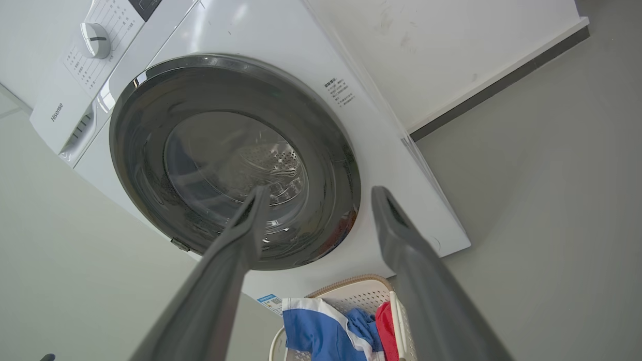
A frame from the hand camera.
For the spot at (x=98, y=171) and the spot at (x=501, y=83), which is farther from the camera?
the spot at (x=501, y=83)

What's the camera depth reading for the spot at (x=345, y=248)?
61.9 cm

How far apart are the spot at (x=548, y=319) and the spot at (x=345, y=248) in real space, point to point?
39.7 cm

